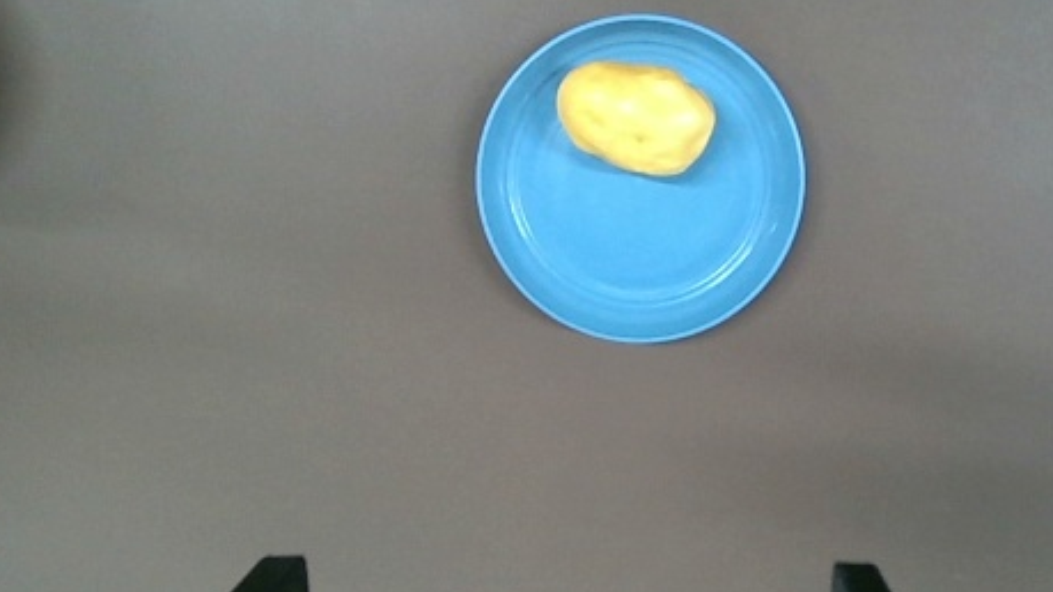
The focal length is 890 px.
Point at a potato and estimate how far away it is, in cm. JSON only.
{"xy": [634, 115], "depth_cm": 49.6}
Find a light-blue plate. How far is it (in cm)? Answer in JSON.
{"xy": [627, 255], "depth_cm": 55.6}
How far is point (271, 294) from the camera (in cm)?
57.8
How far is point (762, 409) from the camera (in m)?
0.580
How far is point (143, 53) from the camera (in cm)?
55.5
